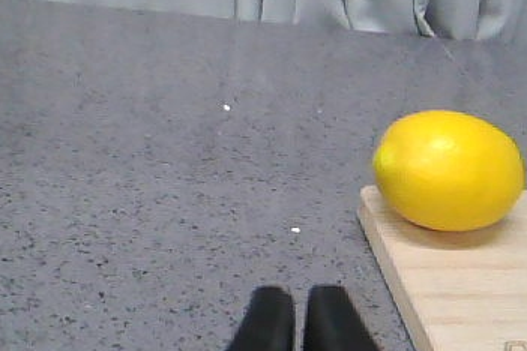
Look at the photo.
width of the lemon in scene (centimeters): 7.9
